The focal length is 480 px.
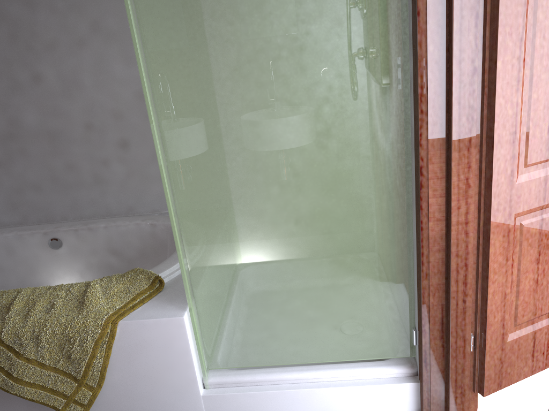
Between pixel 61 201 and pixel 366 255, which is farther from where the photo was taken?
pixel 61 201

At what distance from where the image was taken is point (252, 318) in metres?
1.62

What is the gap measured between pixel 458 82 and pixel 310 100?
393mm

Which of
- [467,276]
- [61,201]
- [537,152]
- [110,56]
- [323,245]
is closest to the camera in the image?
[537,152]

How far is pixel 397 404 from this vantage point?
5.38ft

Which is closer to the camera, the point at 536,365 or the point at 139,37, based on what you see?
the point at 139,37

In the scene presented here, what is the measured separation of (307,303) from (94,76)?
1577 millimetres

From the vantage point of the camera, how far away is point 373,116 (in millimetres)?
1362

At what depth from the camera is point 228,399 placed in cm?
167

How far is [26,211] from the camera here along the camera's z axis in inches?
103

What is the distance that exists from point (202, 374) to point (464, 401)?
34.5 inches

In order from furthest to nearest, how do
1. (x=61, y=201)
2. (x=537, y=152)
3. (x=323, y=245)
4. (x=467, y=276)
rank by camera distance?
1. (x=61, y=201)
2. (x=323, y=245)
3. (x=467, y=276)
4. (x=537, y=152)

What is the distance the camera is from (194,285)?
1.59 meters

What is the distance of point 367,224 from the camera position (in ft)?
4.85

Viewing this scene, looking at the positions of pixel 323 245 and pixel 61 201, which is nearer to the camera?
pixel 323 245

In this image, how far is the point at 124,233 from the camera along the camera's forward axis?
241 cm

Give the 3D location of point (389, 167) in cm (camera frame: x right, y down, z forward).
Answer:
(34, -11, 141)

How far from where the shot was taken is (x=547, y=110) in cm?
127

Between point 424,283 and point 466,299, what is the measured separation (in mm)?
125

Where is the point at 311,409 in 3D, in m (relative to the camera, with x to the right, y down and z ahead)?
(0.13, 0.72, 1.67)

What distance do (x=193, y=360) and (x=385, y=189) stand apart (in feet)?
2.83

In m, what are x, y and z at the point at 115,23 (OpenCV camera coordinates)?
(-0.75, -0.86, 2.25)

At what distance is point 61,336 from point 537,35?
1.66 meters
